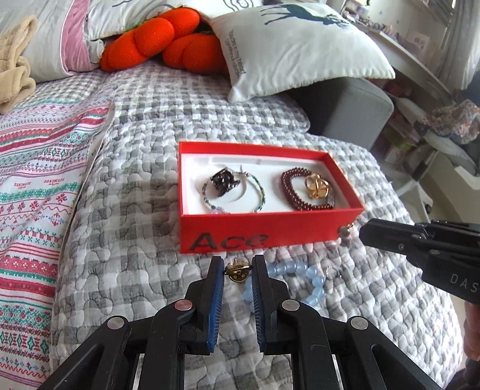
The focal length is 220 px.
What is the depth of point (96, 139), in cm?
29.4
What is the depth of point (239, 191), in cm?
21.5
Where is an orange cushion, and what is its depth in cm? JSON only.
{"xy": [168, 39], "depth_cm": 50.4}
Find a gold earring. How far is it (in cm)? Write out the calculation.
Pixel: (237, 270)
Opposite edges: (232, 281), (241, 260)
Apparent size = √((241 - 232)² + (281 - 260)²) = 23 px
Real size ≈ 1.4 cm
Distance = focal length × real size / apparent size = 220 × 1.4 / 23 = 13.4 cm
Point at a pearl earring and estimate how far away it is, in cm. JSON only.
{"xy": [345, 230], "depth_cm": 23.1}
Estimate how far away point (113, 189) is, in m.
0.223
